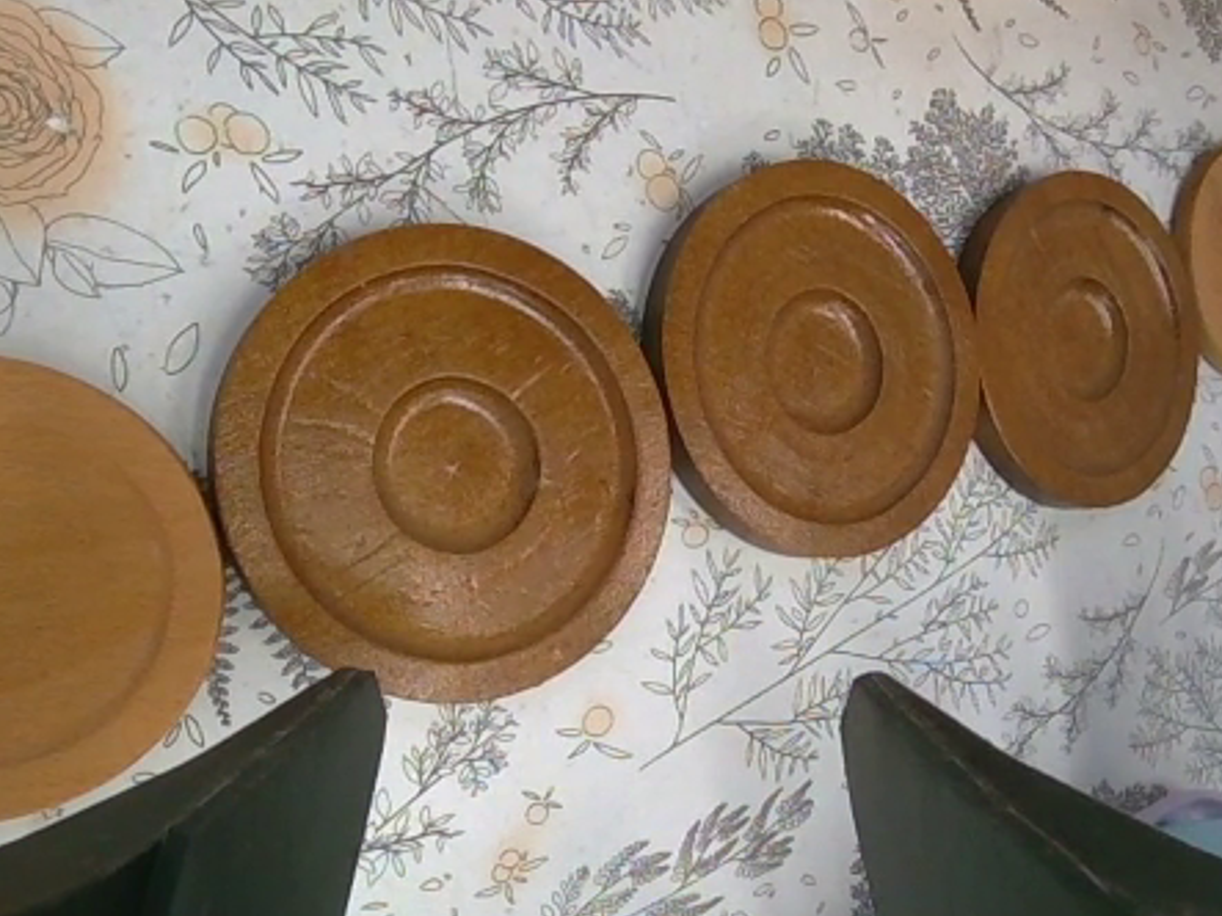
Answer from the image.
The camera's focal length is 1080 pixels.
What would you say the width of the coaster at 442,459 is? Answer in inches. Return JSON.

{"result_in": 4.2}

